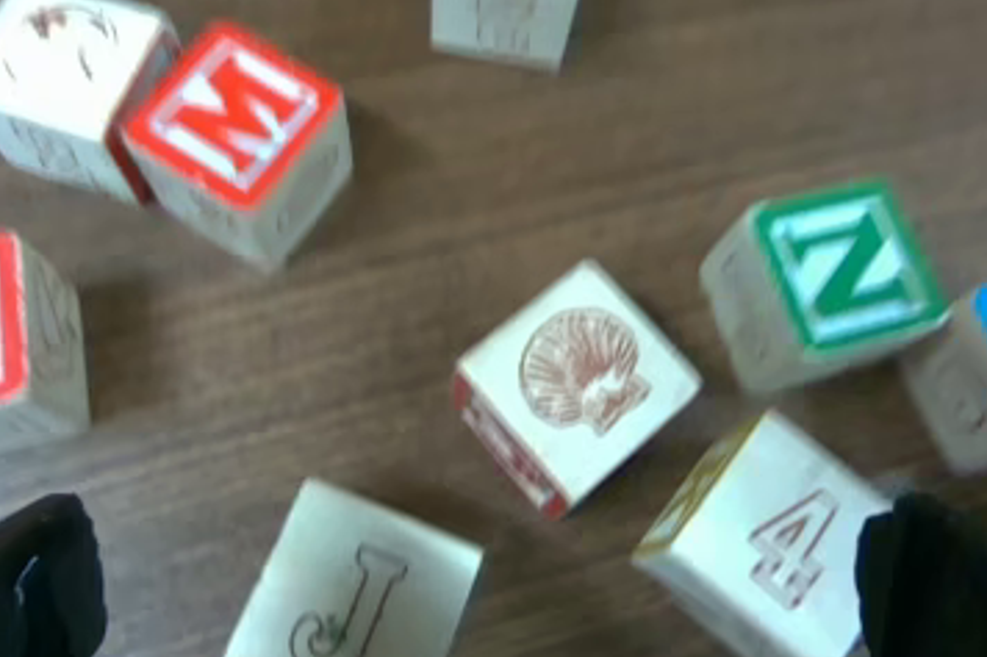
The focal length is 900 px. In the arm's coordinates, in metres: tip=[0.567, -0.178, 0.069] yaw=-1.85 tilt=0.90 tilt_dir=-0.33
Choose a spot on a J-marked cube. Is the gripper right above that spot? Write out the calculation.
J-marked cube: at (342, 638)
Going straight down, the gripper lands at: (469, 572)
Gap right in the image ≈ -0.018 m
Gap up in the image ≈ -0.009 m
Image right, in the arm's axes = (cos(yaw), sin(yaw)) = (cos(-1.85), sin(-1.85)) = (-0.276, -0.961)
Image up, in the arm's axes = (-sin(yaw), cos(yaw)) = (0.961, -0.276)
Move = gap right × image right + gap up × image up = -0.018 × (-0.276, -0.961) + (-0.009) × (0.961, -0.276) = (-0.004, 0.020) m
Target = tip + move = (0.567, -0.178) + (-0.004, 0.020) = (0.563, -0.158) m
Distance to move = √((-0.004)² + 0.020²) = 0.02040 m
Lined up (within 0.02 m)? 0.02040 ≥ 0.02, so no
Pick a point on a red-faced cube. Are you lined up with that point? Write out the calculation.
Red-faced cube: at (237, 137)
Going straight down, the gripper lands at: (469, 572)
Gap right in the image ≈ -0.043 m
Gap up in the image ≈ 0.072 m
Image right, in the arm's axes = (cos(yaw), sin(yaw)) = (cos(-1.85), sin(-1.85)) = (-0.276, -0.961)
Image up, in the arm's axes = (-sin(yaw), cos(yaw)) = (0.961, -0.276)
Move = gap right × image right + gap up × image up = -0.043 × (-0.276, -0.961) + 0.072 × (0.961, -0.276) = (0.081, 0.021) m
Target = tip + move = (0.567, -0.178) + (0.081, 0.021) = (0.648, -0.157) m
Distance to move = √(0.081² + 0.021²) = 0.084 m
Lined up (within 0.02 m)? 0.084 ≥ 0.02, so no
